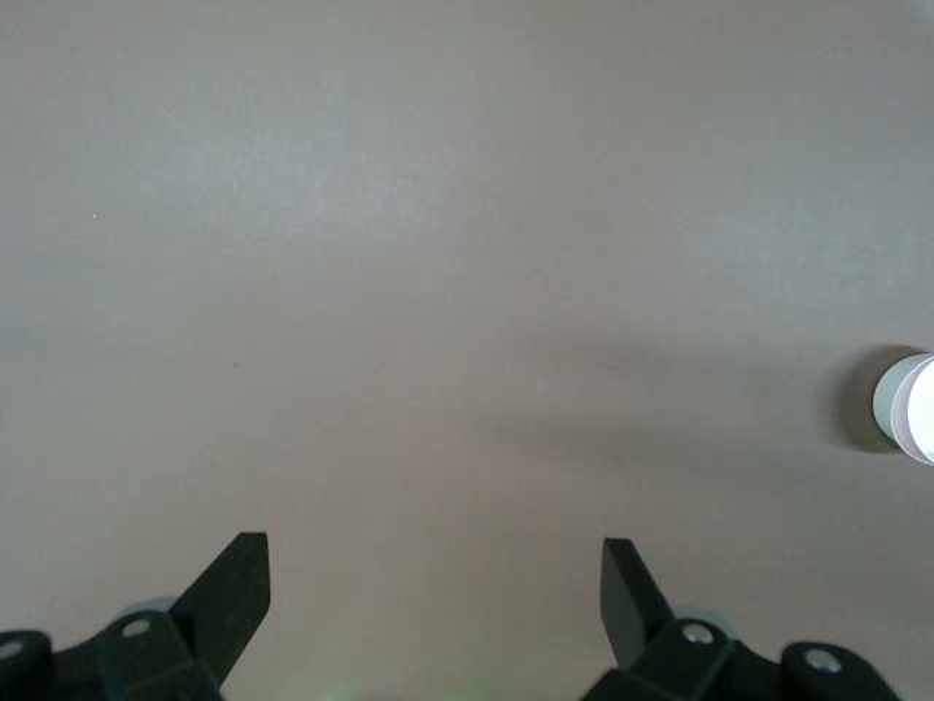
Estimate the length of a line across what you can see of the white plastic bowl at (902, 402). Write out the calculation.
Real span ≈ 9.0 cm
Opposite edges: (903, 359), (903, 449)
Span in the image = 449 - 359 = 90 px
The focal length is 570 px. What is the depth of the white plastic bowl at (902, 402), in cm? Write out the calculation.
Distance = focal length × real span / span in the image = 570 × 9.0 / 90 = 57.0 cm
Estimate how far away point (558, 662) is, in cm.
66.8
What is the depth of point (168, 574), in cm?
66.1
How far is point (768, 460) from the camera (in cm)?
62.1
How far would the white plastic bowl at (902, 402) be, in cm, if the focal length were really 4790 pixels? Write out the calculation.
Distance = focal length × real span / span in the image = 4790 × 9.0 / 90 = 479.0 cm
